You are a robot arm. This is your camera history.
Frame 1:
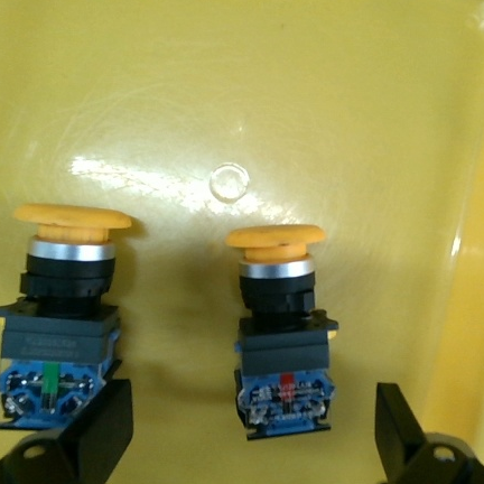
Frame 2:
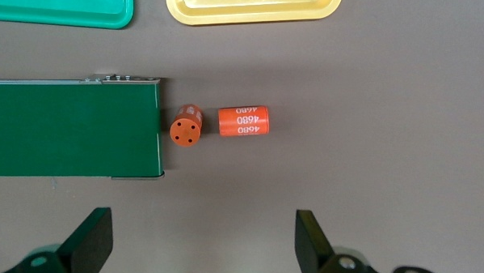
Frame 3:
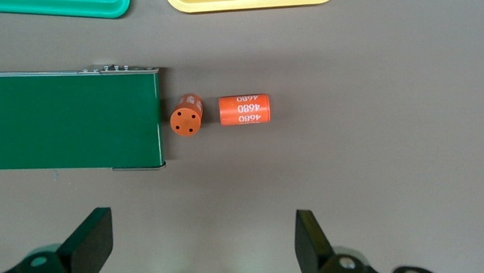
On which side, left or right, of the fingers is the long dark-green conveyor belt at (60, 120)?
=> left
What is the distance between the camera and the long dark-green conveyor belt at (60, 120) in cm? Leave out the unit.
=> 46.6
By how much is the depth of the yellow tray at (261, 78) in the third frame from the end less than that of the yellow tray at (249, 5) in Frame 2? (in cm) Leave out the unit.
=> 30.8
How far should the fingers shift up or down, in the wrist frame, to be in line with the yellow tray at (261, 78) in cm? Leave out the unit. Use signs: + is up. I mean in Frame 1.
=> 12.4
